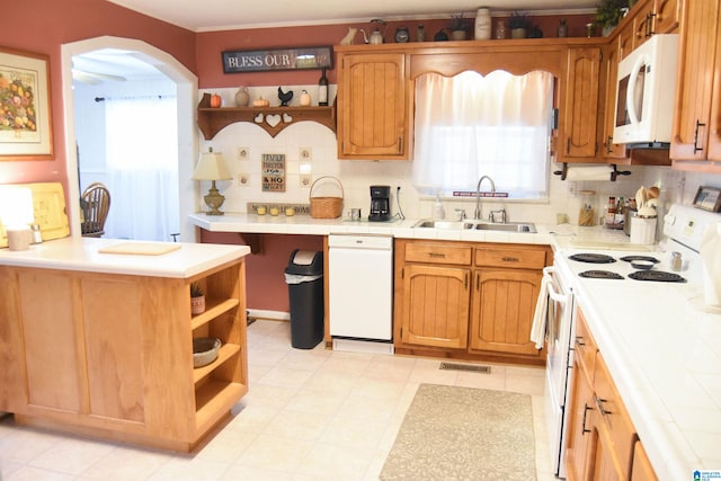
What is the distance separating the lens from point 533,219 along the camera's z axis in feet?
13.6

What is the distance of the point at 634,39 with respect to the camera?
2.86m

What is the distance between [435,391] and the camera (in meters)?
3.40

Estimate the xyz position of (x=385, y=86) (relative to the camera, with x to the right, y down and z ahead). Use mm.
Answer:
(180, -1094, 3961)

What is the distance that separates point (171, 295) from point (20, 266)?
849 millimetres

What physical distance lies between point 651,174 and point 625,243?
2.78ft

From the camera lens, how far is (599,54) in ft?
11.8

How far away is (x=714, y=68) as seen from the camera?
1747 millimetres

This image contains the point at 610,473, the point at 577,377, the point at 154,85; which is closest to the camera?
the point at 610,473

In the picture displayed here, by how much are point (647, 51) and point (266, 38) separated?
120 inches

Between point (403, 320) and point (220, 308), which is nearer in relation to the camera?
point (220, 308)

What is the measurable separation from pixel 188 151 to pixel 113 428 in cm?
265

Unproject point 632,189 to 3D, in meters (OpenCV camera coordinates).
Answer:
(1.91, -0.36, 3.93)

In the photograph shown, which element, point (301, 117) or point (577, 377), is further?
point (301, 117)

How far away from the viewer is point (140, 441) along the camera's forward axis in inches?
108

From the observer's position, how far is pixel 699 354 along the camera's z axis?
141 cm

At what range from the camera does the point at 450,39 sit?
4051 millimetres

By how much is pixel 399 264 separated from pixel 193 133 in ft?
7.10

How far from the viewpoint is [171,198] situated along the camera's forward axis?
276 inches

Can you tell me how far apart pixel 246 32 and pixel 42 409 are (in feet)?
10.4

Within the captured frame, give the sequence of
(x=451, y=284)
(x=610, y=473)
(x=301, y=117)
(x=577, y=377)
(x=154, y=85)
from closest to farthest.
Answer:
(x=610, y=473) → (x=577, y=377) → (x=451, y=284) → (x=301, y=117) → (x=154, y=85)

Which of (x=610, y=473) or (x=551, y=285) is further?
(x=551, y=285)

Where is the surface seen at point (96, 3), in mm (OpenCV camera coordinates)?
(-1717, -1537, 3631)
